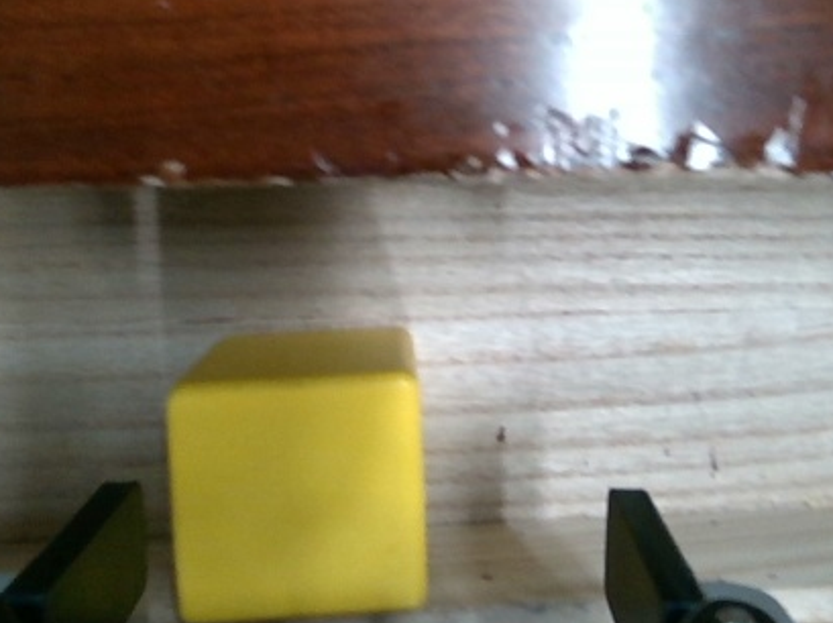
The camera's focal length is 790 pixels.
How wide must the gripper open to fit around the yellow block, in centimeters? Answer in JSON. -> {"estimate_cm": 4.9}
